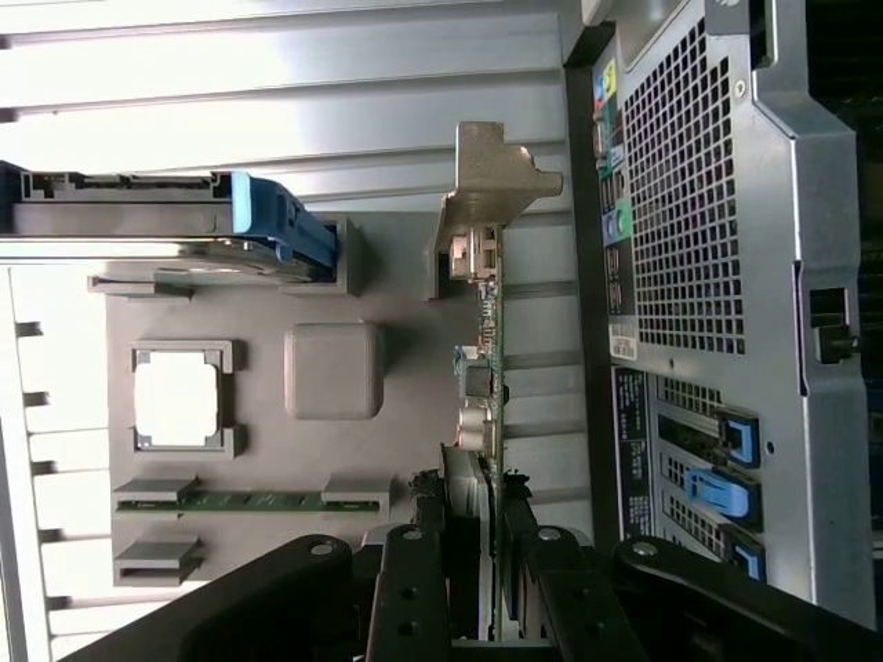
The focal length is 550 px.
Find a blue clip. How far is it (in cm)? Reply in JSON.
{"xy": [707, 488], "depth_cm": 18.2}
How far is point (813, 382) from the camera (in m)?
0.142
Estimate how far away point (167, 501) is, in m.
0.282
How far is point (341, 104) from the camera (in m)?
0.303
